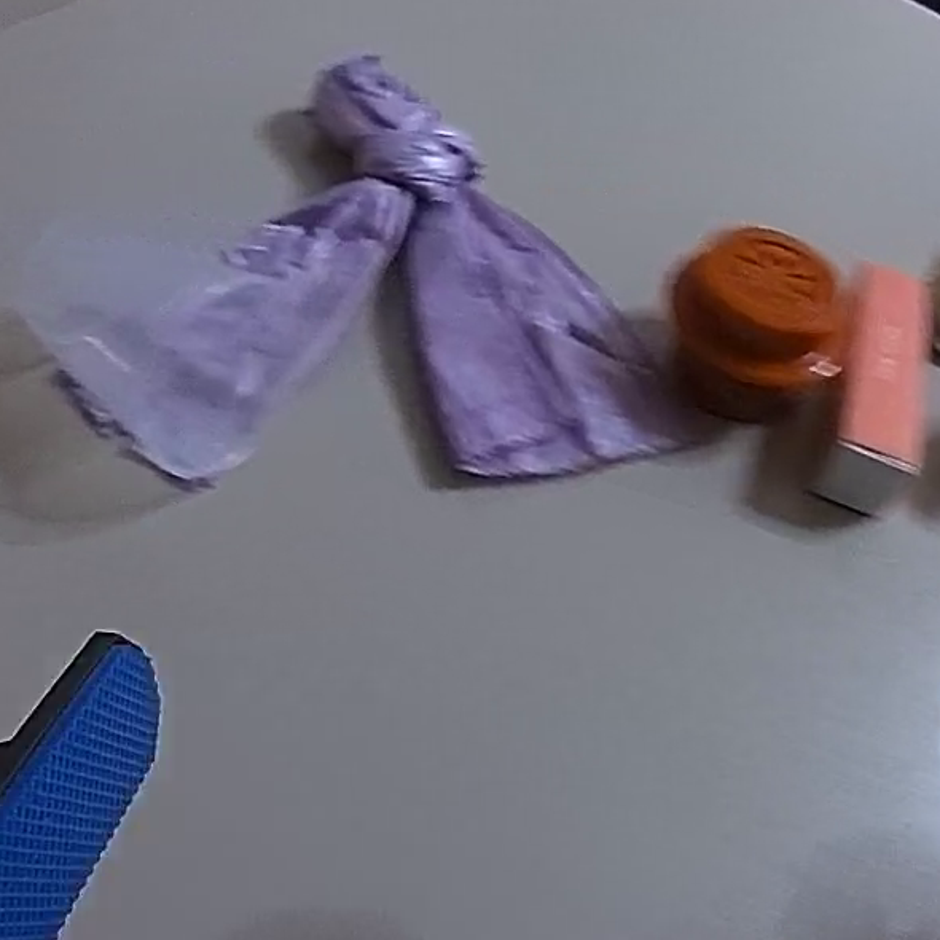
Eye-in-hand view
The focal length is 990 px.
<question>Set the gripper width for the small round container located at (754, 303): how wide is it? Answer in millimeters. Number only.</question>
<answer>39</answer>
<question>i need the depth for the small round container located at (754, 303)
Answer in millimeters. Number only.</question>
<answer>215</answer>
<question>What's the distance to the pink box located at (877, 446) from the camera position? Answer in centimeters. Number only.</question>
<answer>20.9</answer>
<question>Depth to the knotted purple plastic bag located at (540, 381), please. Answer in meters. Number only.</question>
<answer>0.224</answer>
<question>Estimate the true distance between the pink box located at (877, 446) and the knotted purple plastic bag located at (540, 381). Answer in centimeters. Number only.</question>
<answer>7.7</answer>
